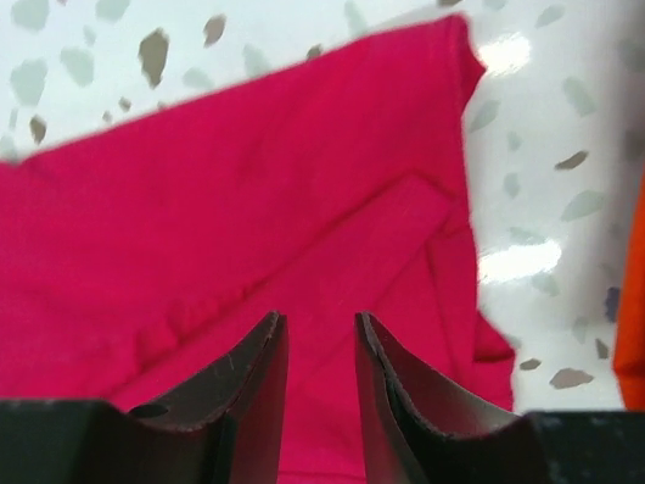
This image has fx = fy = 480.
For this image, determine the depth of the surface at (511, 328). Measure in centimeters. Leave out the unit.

24.4

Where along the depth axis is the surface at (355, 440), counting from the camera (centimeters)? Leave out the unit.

25.8

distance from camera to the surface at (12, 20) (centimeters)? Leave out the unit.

23.5

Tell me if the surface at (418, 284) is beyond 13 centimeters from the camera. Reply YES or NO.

YES

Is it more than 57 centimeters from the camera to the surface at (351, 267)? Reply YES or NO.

NO

